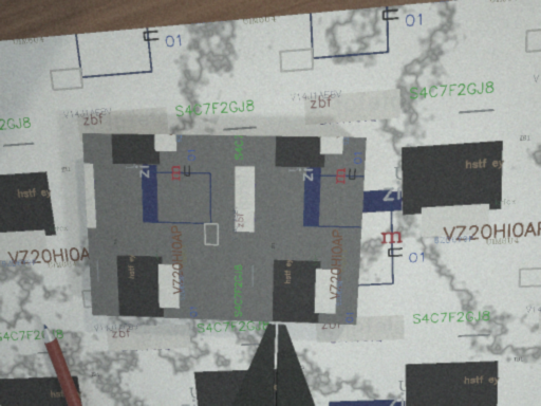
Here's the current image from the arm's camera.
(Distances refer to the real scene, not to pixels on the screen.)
Pixel (30, 259) and pixel (127, 183) sit about 112 mm from each other.
The camera's distance to the pen @ (61, 368) comes out to 274 mm.
In this image, the depth of the book @ (225, 226) is roughly 246 mm.
From where the picture was taken, pixel (231, 164) is about 239 mm away.
In camera coordinates, pixel (164, 373) has a depth of 279 mm.
From where the picture was taken, pixel (30, 259) is about 271 mm away.
Pixel (108, 15) is at a depth of 244 mm.
